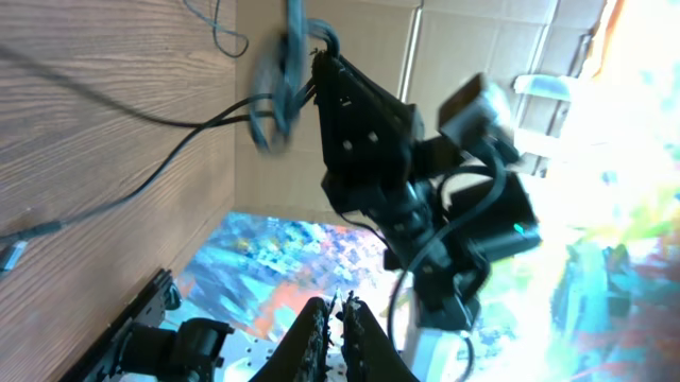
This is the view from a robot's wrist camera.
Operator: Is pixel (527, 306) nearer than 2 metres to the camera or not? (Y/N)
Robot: Y.
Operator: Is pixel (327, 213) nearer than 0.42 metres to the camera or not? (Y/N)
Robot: N.
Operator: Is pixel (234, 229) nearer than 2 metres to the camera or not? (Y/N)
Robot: Y.
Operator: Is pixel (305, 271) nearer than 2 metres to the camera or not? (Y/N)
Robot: Y.
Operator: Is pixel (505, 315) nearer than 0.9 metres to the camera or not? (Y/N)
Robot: N.
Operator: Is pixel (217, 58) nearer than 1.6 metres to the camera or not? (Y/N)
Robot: Y.
